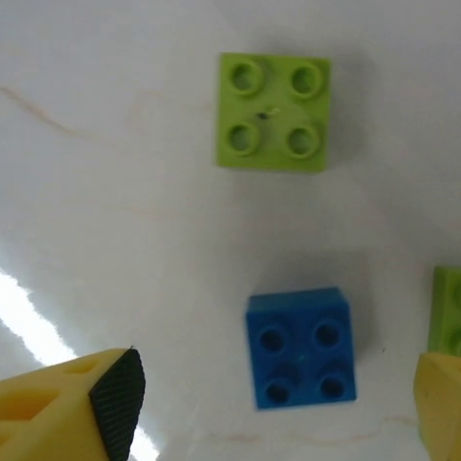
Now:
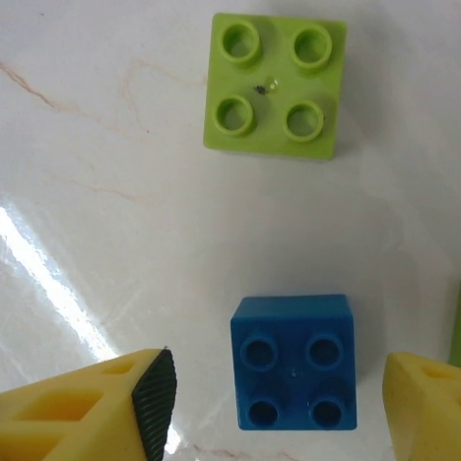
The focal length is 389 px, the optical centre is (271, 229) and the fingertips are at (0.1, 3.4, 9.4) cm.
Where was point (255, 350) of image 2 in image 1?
[268, 338]
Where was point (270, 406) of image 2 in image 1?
[283, 386]
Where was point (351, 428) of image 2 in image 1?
[353, 399]
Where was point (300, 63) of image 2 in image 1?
[296, 94]
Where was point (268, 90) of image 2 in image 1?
[269, 116]
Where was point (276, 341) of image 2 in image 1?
[286, 329]
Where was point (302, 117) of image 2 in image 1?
[299, 138]
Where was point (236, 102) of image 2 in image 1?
[243, 128]
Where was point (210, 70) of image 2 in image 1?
[218, 101]
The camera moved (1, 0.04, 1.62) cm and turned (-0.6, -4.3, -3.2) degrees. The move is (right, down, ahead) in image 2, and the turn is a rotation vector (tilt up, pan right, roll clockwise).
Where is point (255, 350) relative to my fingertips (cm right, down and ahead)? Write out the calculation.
In image 1: (268, 338)
Lens distortion: small
Without the rotation = (268, 338) rotated by (0.6, 4.3, 3.2) degrees = (291, 334)
Parallax in x = 291 - 255 = 36 px
Pixels from centre = 291 - 271 = 20 px
Depth = (focal length * move right - pixels from centre * move ahead) / parallax = (389 * 1 - 20 * 1.62) / 36 = (389 - 32.4) / 36 = 356.6 / 36 = 9.9 cm
Right of the camera = (x - centre x) * depth / focal length = (255 - 271) * 9.9 / 389 = -0.4 cm
Down from the camera = (y - centre y) * depth / focal length = (350 - 229) * 9.9 / 389 = 3.1 cm
Offset = (right, down, depth) - fingertips = (-0.4, 3.1, 9.9) - (0.1, 3.4, 9.4) = (-0.5, -0.3, 0.5) cm
Would closing now pinch that exact spot? maybe
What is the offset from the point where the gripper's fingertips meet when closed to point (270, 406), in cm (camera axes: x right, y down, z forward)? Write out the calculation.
In image 1: (283, 386)
Lens distortion: small
Without the rotation = (283, 386) rotated by (0.6, 4.3, 3.2) degrees = (304, 383)
Parallax in x = 304 - 270 = 34 px
Pixels from centre = 304 - 271 = 33 px
Depth = (focal length * move right - pixels from centre * move ahead) / parallax = (389 * 1 - 33 * 1.62) / 34 = (389 - 53.46) / 34 = 335.54 / 34 = 9.9 cm
Right of the camera = (x - centre x) * depth / focal length = (270 - 271) * 9.9 / 389 = 0.0 cm
Down from the camera = (y - centre y) * depth / focal length = (406 - 229) * 9.9 / 389 = 4.5 cm
Offset = (right, down, depth) - fingertips = (0.0, 4.5, 9.9) - (0.1, 3.4, 9.4) = (-0.1, 1.1, 0.5) cm
Would closing now pinch that exact spot? maybe
